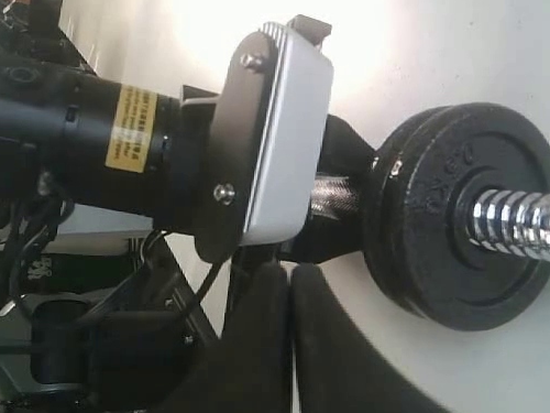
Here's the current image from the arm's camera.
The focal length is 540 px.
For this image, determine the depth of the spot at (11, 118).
19.9cm
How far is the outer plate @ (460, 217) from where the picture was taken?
19.0cm
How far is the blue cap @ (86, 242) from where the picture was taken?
no blue cap in this image
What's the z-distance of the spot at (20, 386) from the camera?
46.6cm
